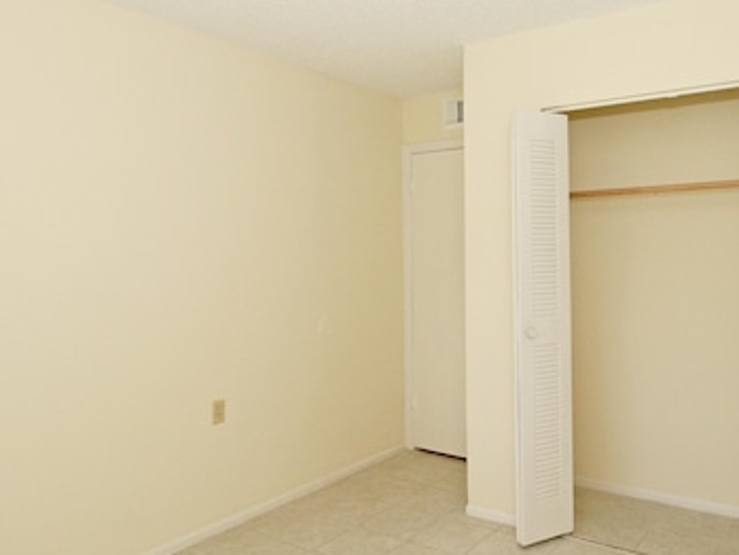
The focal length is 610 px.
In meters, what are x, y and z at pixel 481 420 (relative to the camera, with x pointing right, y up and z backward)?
(0.62, -0.78, -3.30)

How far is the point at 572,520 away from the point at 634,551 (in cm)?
34

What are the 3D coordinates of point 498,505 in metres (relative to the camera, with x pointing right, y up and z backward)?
(0.71, -1.23, -3.26)

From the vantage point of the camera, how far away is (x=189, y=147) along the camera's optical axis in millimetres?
3210

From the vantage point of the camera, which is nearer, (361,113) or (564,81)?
(564,81)

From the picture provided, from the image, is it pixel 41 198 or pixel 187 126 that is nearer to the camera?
pixel 41 198

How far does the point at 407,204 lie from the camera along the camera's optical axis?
447 centimetres

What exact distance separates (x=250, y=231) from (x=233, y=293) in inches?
14.0

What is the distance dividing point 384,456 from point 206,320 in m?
1.76

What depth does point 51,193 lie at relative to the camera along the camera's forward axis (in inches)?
107

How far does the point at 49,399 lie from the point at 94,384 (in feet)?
0.61

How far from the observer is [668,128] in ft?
10.7

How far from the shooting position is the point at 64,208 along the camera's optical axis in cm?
277

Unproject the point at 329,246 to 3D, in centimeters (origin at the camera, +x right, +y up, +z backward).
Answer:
(-24, 20, -396)

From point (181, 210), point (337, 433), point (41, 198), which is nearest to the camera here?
point (41, 198)

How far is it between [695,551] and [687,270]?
1.44 metres

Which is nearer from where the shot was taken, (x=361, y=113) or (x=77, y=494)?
(x=77, y=494)

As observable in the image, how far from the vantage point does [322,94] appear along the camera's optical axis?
3910mm

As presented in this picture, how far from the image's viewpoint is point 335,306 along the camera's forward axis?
13.2ft

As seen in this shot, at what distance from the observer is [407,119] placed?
4492mm

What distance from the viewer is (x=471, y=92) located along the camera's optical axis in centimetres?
326

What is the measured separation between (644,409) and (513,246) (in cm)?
137

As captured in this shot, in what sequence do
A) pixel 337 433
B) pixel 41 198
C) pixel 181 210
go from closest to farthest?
pixel 41 198 → pixel 181 210 → pixel 337 433
